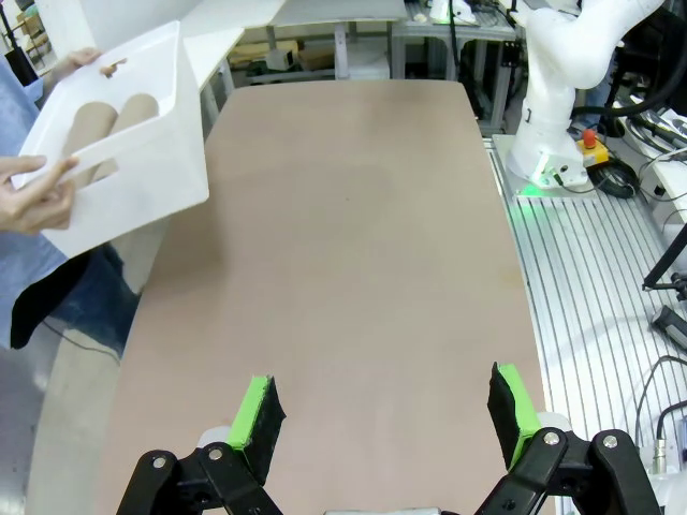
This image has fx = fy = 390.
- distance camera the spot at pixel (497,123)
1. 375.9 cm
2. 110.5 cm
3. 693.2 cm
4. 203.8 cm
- 4
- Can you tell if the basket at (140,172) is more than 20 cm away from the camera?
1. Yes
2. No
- 1
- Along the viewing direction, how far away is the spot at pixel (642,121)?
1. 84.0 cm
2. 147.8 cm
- 1
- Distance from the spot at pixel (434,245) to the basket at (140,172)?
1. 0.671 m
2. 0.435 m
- 2
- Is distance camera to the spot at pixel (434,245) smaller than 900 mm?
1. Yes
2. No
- 1
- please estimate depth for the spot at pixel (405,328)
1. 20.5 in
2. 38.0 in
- 1
